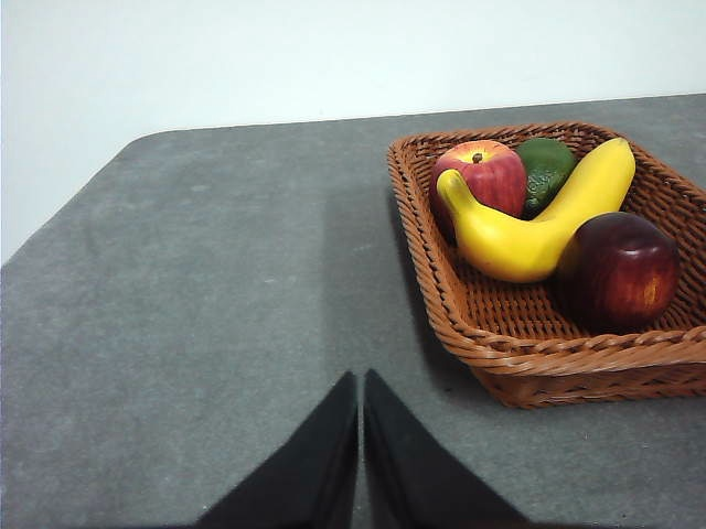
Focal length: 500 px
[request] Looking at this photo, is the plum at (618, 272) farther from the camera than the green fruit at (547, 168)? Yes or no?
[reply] no
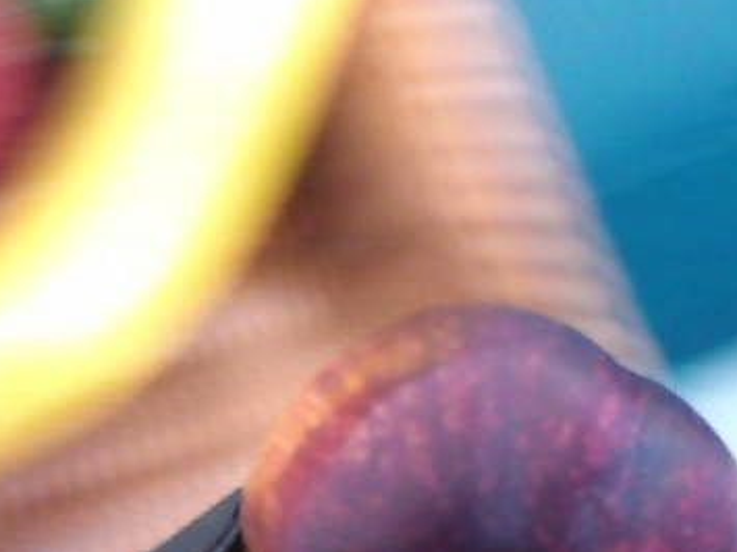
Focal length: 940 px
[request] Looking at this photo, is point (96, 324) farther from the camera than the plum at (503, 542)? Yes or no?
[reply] yes
